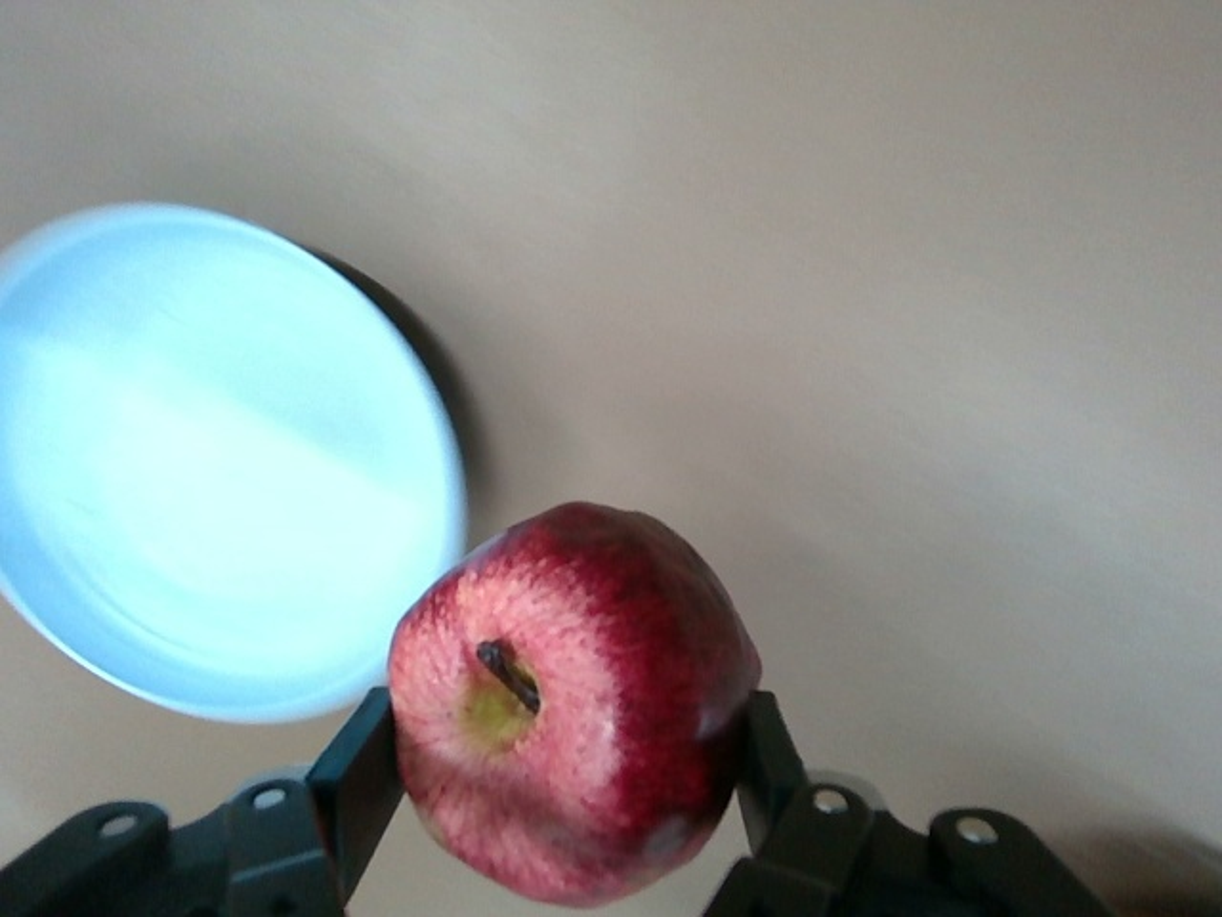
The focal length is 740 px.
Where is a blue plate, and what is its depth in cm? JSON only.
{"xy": [193, 459], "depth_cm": 29.5}
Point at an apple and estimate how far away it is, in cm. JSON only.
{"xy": [573, 698], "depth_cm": 12.3}
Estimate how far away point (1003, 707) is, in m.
0.31
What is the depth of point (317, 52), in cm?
25.8
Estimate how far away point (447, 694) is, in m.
0.13
